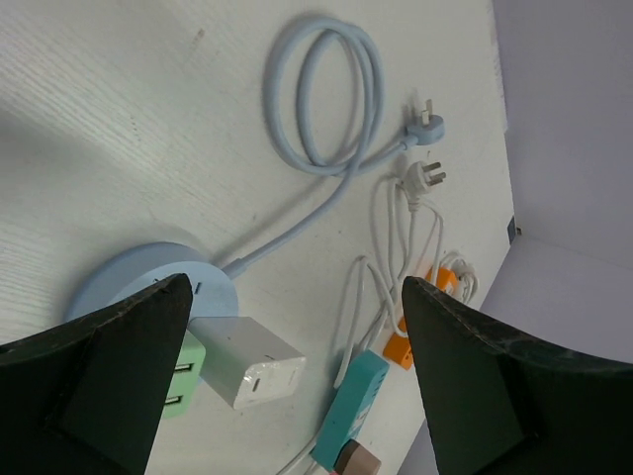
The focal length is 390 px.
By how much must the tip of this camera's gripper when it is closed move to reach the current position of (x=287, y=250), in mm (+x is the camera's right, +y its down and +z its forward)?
(-13, -9, 181)

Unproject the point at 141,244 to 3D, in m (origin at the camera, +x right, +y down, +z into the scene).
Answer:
(-0.099, 0.002, 0.230)

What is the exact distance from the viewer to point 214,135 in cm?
24.1

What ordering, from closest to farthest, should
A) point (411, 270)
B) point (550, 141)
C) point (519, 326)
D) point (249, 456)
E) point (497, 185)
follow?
point (249, 456) < point (411, 270) < point (550, 141) < point (497, 185) < point (519, 326)

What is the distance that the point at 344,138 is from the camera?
1.097 ft

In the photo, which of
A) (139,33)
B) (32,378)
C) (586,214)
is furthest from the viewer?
(586,214)

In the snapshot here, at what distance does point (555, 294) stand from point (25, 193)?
1.019 metres

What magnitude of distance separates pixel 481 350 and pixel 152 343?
9.0 cm

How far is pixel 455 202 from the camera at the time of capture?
571mm

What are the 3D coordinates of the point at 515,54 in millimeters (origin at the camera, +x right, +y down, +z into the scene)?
(272, -246, 507)

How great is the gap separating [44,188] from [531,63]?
0.569m

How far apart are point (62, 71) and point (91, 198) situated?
61mm

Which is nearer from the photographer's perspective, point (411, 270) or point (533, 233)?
point (411, 270)

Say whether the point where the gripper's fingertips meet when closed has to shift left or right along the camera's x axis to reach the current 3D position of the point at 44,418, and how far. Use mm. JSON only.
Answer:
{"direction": "left", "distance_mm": 43}

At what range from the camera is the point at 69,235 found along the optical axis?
0.652 ft

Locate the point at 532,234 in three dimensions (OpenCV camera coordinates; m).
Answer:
(0.543, -0.018, 0.937)

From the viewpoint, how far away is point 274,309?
1.130ft

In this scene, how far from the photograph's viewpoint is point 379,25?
0.320 metres

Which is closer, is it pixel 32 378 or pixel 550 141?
pixel 32 378

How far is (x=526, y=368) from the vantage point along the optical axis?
65 mm

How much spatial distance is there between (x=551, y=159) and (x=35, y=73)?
72.8 centimetres

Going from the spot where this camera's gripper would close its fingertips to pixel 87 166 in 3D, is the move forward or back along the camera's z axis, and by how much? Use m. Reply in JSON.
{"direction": "forward", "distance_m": 0.045}

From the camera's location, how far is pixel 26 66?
0.164 m

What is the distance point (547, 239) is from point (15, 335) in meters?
1.025

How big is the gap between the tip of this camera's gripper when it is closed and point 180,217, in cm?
12.4

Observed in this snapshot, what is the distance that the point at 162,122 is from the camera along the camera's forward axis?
21.4 cm

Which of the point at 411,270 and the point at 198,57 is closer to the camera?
the point at 198,57
